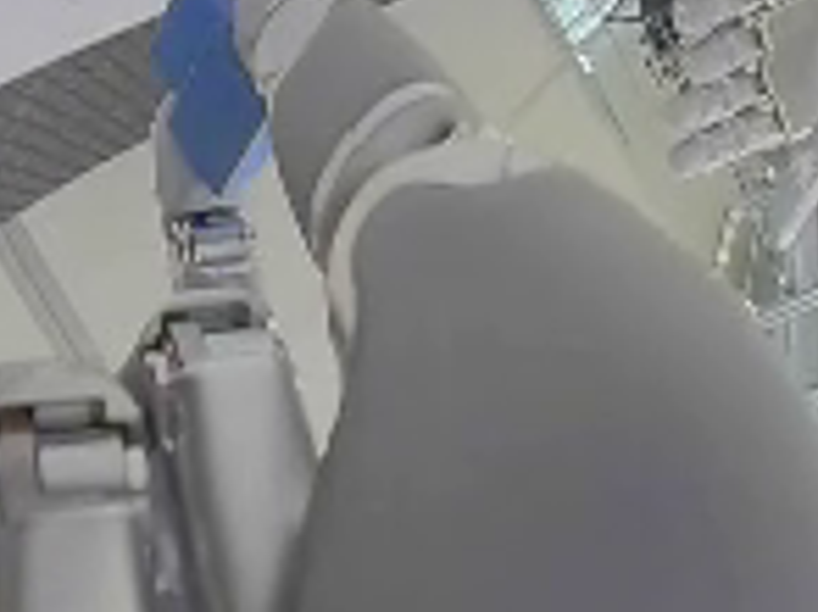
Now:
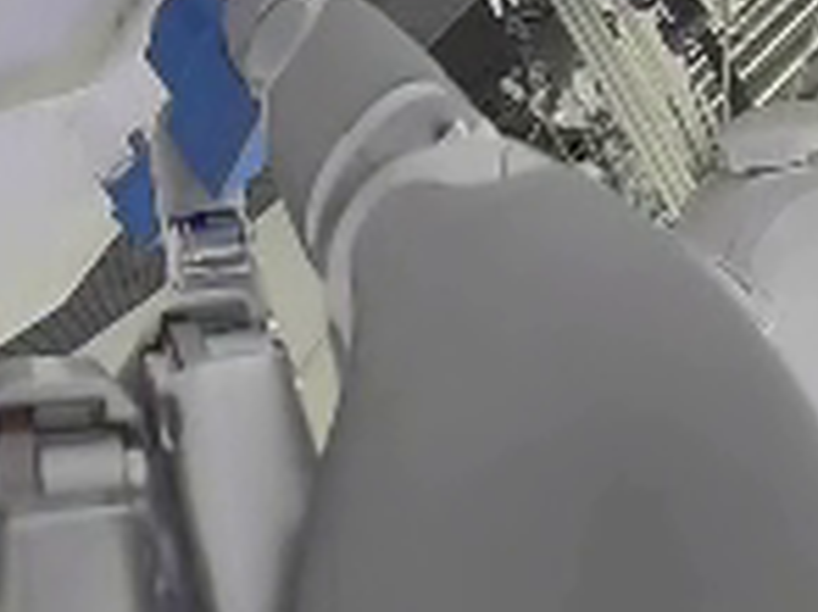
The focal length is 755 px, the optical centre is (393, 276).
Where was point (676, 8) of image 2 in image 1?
out of view
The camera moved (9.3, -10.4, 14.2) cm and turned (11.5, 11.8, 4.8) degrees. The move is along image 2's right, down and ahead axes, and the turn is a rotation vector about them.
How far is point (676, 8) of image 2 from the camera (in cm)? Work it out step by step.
In image 1: out of view, so can't triangulate
Estimated depth ≈ 70.3 cm
